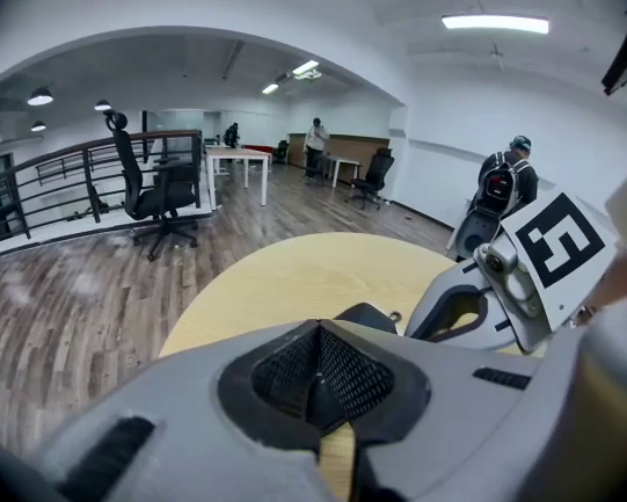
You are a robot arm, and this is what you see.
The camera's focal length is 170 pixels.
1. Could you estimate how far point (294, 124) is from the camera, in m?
Around 5.16m.
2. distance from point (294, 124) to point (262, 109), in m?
Around 1.24m.
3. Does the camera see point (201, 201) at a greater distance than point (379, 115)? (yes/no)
No.
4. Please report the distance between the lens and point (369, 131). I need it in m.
Around 3.60m.
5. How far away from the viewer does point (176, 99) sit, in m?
Around 3.36m.
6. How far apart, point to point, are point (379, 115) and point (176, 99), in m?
Around 5.98m.
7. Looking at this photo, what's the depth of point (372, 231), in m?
Around 2.28m.
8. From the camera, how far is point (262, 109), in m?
Around 4.69m.
